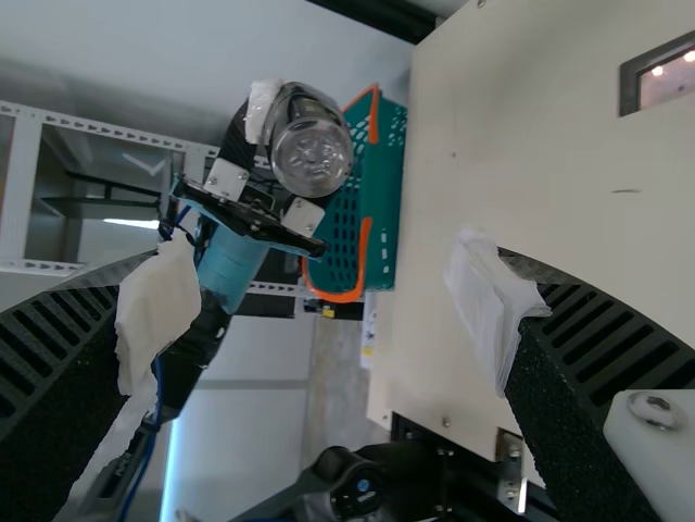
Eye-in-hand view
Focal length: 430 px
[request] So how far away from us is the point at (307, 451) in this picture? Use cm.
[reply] 284 centimeters.
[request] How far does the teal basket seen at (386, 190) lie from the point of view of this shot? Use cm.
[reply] 70 centimeters.
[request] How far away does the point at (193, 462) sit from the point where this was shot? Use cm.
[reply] 258 centimeters.
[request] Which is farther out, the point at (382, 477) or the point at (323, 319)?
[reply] The point at (323, 319).
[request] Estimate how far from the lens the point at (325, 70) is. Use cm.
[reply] 90 centimeters.
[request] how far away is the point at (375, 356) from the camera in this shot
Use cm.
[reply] 96 centimeters.
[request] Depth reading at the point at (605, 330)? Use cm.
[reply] 7 centimeters.
